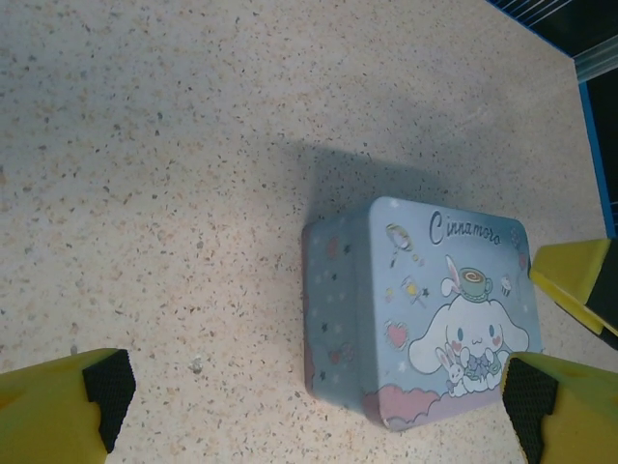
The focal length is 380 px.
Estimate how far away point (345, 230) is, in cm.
22.8
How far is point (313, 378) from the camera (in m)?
0.25
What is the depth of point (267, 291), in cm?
25.2
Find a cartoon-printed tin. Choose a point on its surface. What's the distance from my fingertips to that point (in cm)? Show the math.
Where the fingertips would meet: pixel (314, 369), depth ≈ 9.3 cm
Cartoon-printed tin: pixel (419, 304), depth ≈ 22.1 cm
Ahead = object depth - fingertip depth = 22.1 - 9.3 = 12.8 cm
Right of the fingertips ≈ 6.4 cm
Down from the fingertips ≈ 0.8 cm
Total distance = √(ahead² + right² + down²) = √(12.8² + 6.4² + 0.8²) = 14.3 cm
